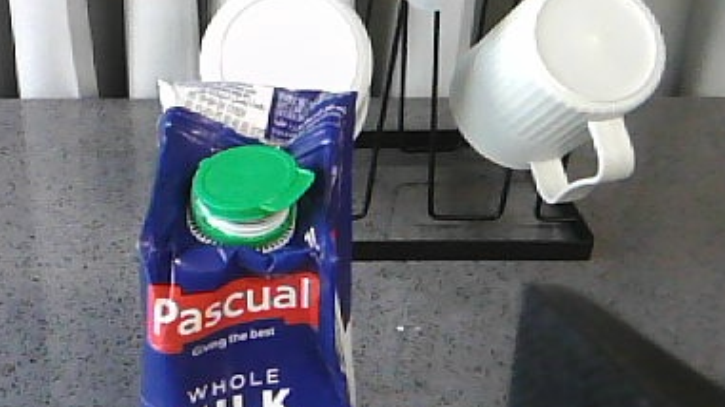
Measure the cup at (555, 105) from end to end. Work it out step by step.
Physical size: about 10.9 cm
Endpoints: (497, 160), (651, 18)
Size in the image = sqrt((651 - 497)^2 + (160 - 18)^2) = 209 px
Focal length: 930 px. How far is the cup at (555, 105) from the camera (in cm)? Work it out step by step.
Depth = focal length * physical size / size in the image = 930 * 10.9 / 209 = 48.5 cm
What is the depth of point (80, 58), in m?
0.681
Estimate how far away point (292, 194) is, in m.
0.254
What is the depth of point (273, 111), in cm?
29.4
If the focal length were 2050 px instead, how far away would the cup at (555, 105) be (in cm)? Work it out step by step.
Depth = focal length * physical size / size in the image = 2050 * 10.9 / 209 = 106.9 cm
